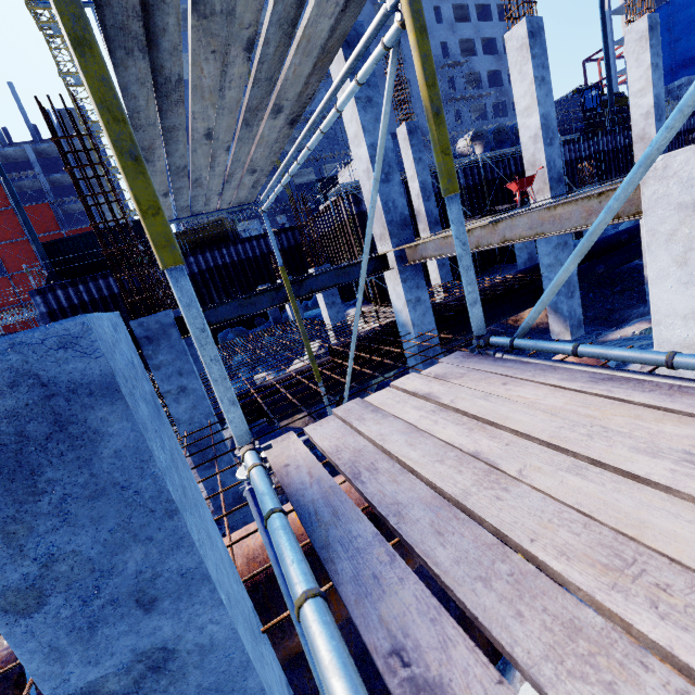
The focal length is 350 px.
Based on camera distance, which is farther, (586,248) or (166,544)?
(586,248)

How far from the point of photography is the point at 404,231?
7320 millimetres

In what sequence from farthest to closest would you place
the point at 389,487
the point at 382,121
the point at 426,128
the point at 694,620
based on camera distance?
the point at 426,128
the point at 382,121
the point at 389,487
the point at 694,620

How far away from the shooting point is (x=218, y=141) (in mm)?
2953

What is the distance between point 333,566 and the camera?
3.01ft

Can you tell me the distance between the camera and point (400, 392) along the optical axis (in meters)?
1.87

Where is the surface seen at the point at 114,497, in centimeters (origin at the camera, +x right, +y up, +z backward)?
(-83, -53, -123)

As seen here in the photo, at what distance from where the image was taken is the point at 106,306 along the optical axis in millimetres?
19953

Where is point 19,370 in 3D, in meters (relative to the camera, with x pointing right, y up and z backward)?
(-1.03, -0.07, -1.09)

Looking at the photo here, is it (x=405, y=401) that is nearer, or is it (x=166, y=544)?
(x=166, y=544)

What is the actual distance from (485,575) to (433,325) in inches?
290

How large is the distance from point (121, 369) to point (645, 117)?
15.4m

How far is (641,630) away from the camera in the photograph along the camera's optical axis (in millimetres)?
594

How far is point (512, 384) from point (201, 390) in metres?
5.53

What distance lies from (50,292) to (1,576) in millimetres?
23401

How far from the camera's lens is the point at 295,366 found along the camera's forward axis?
1457 cm

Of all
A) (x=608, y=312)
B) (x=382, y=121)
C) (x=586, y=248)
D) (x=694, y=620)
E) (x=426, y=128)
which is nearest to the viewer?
(x=694, y=620)

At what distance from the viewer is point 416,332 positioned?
771 cm

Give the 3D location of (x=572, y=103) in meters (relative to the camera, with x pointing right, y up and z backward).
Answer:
(15.24, 16.49, -23.50)

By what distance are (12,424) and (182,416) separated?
17.1 feet

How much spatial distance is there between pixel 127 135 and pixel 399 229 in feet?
21.3

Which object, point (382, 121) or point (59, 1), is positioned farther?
point (382, 121)

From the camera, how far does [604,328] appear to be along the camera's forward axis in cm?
1284
